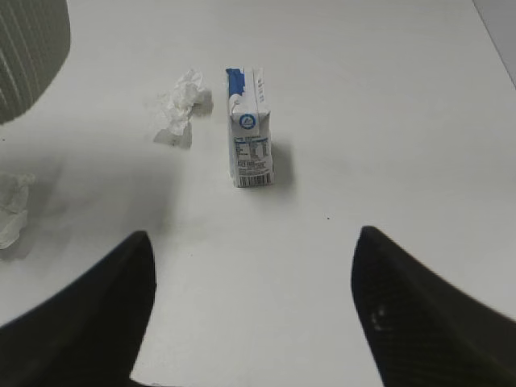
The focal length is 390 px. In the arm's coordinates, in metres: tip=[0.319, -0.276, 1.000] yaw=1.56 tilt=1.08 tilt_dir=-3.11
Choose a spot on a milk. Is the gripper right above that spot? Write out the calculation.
Milk: at (251, 134)
Where the gripper would land: (277, 383)
Error right in the image ≈ -0.011 m
Error up in the image ≈ 0.169 m
Image right, in the arm's axes = (cos(yaw), sin(yaw)) = (cos(1.56), sin(1.56)) = (0.011, 1.000)
Image up, in the arm's axes = (-sin(yaw), cos(yaw)) = (-1.000, 0.011)
Move = error right × image right + error up × image up = -0.011 × (0.011, 1.000) + 0.169 × (-1.000, 0.011) = (-0.169, -0.009) m
New position = tip + move = (0.319, -0.276) + (-0.169, -0.009) = (0.150, -0.285) m
Length of the move = √((-0.169)² + (-0.009)²) = 0.169 m
Lined up (within 0.02 m)? 0.169 ≥ 0.02, so no
